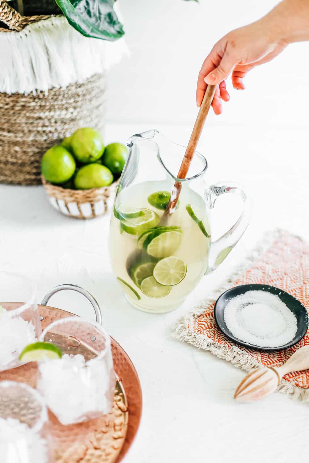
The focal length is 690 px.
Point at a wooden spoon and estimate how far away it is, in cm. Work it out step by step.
Pixel: (191, 146)
Edge pixels: (162, 216), (212, 85)
Size in pixels = sqrt((212 - 162)^2 + (216 - 85)^2) = 140 px
Actual size: about 17.5 cm
Distance from the camera = focal length * actual size / size in pixels = 690 * 17.5 / 140 = 86.2 cm
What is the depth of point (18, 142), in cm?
119.1
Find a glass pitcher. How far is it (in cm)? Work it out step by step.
Pixel: (164, 234)
Edge pixels: (161, 312), (170, 141)
Size in pixels = sqrt((170 - 161)^2 + (312 - 141)^2) = 171 px
Actual size: about 22.2 cm
Distance from the camera = focal length * actual size / size in pixels = 690 * 22.2 / 171 = 89.6 cm
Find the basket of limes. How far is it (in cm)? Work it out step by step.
Pixel: (82, 173)
Edge pixels: (65, 214), (100, 134)
Size in pixels = sqrt((100 - 65)^2 + (214 - 134)^2) = 87 px
Actual size: about 14.6 cm
Distance from the camera = focal length * actual size / size in pixels = 690 * 14.6 / 87 = 115.8 cm
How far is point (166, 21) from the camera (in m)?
1.38
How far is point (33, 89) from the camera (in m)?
1.12
